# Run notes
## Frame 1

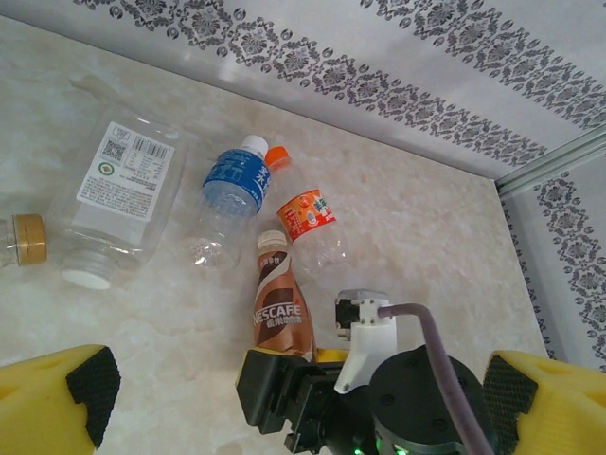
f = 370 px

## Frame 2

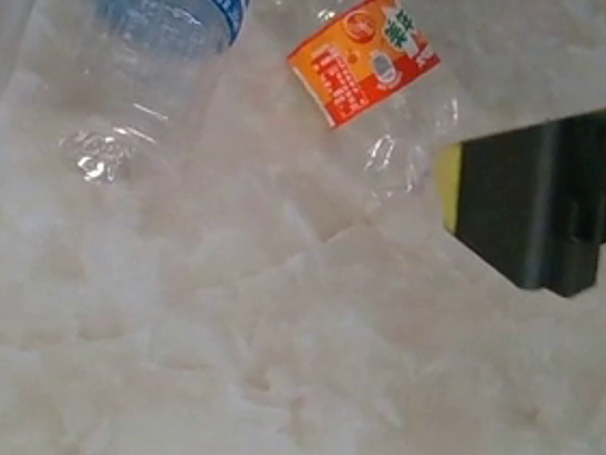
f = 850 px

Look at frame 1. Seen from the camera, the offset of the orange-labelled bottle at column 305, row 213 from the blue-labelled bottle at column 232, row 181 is 0.07 meters right, 0.03 meters down and 0.04 meters forward.
